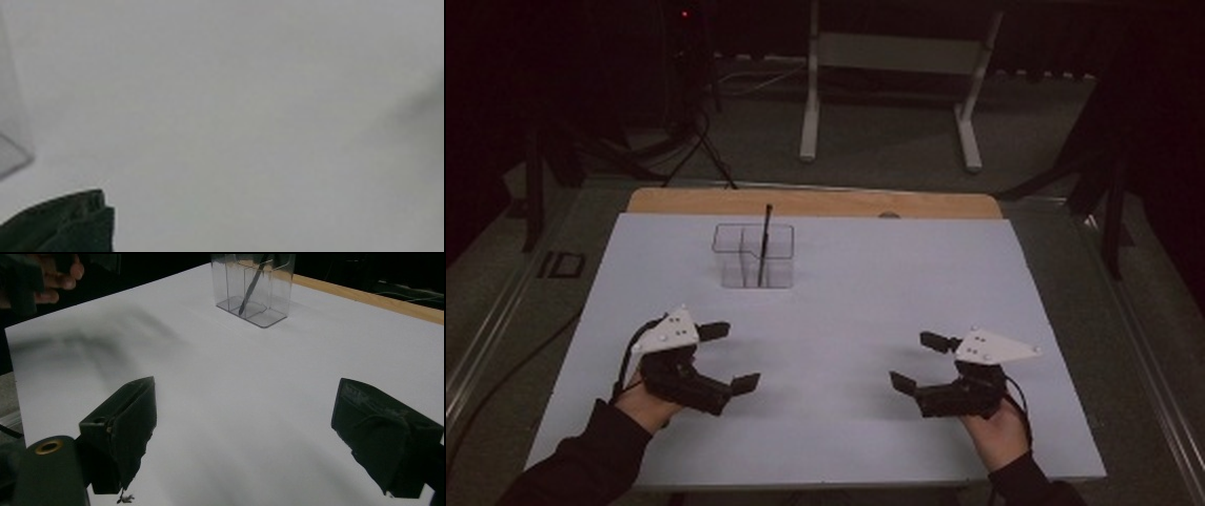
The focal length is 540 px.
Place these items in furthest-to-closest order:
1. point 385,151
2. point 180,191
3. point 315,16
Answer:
point 315,16 → point 385,151 → point 180,191

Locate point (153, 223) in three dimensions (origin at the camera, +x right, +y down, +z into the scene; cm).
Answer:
(-3.1, 4.6, 26.1)

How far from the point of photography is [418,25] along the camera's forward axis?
44.4 centimetres

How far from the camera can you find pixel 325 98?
350mm

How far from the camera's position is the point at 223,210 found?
268 mm

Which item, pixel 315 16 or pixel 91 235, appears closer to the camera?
pixel 91 235

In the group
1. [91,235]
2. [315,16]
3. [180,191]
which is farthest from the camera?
[315,16]

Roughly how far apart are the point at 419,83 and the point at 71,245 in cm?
33.5

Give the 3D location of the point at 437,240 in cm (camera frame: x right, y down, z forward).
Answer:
(10.9, 5.7, 25.6)

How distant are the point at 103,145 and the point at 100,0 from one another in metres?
0.167

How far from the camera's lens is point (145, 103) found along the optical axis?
0.336 meters

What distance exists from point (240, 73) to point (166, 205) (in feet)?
0.424

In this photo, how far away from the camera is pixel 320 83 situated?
364 mm

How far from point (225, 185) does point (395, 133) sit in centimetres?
11.6

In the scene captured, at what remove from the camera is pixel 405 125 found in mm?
332

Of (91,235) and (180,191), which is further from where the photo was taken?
(180,191)

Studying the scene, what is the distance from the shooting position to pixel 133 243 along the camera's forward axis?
251 millimetres

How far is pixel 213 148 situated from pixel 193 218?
0.176 feet

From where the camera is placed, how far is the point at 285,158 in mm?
302

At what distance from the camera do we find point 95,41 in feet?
1.277

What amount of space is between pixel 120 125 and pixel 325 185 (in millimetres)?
118

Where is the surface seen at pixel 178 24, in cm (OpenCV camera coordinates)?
(-2.9, -7.3, 41.6)
